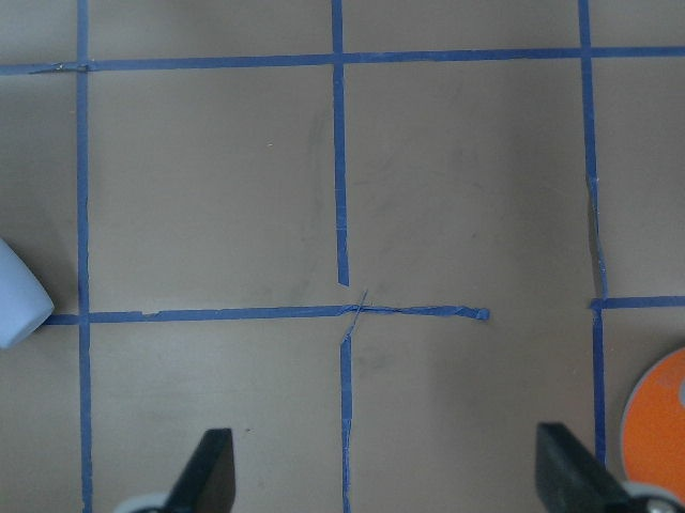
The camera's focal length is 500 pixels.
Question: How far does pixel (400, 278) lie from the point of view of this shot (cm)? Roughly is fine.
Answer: Roughly 47 centimetres.

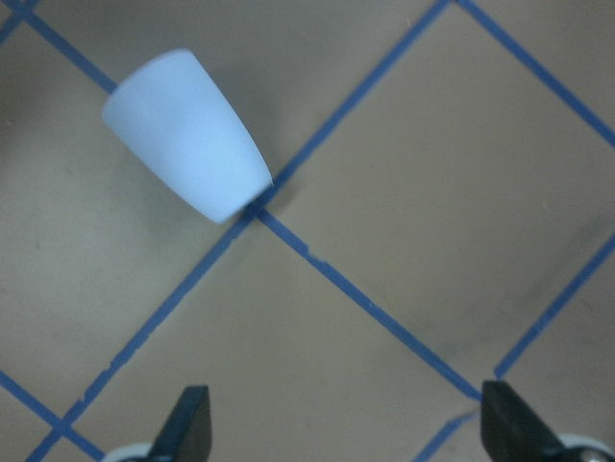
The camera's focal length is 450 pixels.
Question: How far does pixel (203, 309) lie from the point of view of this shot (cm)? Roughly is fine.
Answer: Roughly 38 centimetres.

